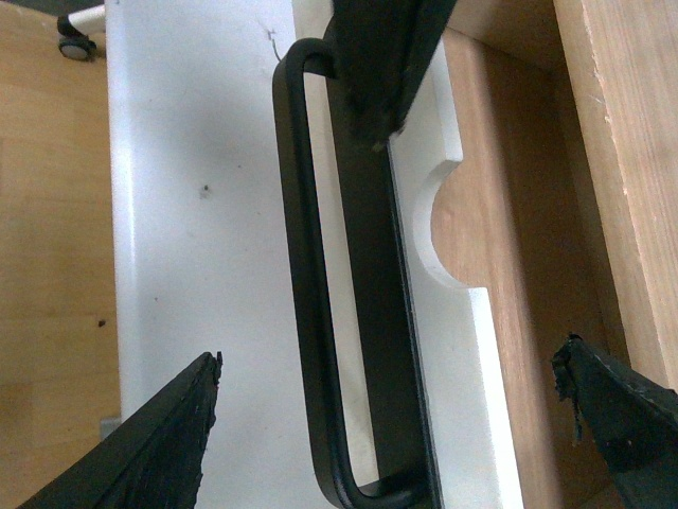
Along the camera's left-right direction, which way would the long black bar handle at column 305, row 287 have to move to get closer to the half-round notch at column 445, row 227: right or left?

right

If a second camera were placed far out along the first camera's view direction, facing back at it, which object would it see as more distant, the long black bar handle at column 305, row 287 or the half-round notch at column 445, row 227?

the long black bar handle

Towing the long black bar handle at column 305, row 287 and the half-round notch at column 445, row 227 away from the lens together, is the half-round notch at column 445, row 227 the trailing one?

no

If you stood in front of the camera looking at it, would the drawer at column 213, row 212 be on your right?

yes

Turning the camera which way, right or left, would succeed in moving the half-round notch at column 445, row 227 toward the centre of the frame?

right

